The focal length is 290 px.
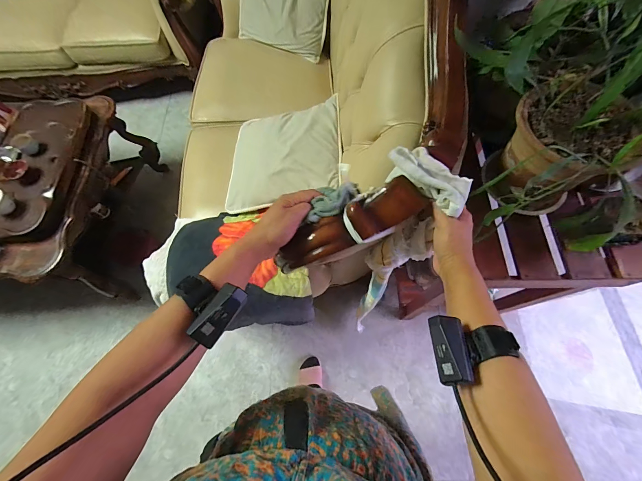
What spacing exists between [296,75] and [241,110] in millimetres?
310

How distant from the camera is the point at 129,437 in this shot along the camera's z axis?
262 millimetres

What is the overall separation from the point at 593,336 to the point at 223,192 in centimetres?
173.2

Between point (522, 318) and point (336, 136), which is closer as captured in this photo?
point (336, 136)

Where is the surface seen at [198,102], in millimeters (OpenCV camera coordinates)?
(-565, -639, 1324)

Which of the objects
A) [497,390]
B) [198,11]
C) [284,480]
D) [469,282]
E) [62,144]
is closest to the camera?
[284,480]

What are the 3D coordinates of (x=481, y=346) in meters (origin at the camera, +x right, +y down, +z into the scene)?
(0.178, 0.117, 0.318)

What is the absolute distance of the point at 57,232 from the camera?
1040 millimetres

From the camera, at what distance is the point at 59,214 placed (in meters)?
1.058

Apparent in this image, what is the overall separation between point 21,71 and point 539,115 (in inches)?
101.10

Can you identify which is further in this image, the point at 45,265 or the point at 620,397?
the point at 620,397

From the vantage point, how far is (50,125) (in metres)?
1.148

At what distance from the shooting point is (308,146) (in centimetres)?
100.4

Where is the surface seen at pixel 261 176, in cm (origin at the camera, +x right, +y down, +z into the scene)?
(-21.0, -22.6, 100.8)

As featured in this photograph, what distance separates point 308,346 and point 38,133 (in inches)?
55.12

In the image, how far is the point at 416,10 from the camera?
25.98 inches

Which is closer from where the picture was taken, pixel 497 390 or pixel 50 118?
pixel 497 390

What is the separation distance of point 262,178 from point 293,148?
0.153m

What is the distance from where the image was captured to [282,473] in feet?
0.785

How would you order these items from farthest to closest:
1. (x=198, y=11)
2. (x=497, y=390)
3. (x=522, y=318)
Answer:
1. (x=198, y=11)
2. (x=522, y=318)
3. (x=497, y=390)

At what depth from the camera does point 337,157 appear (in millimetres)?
987

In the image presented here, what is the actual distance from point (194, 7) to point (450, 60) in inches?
68.16

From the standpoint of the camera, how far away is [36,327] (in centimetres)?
131.8
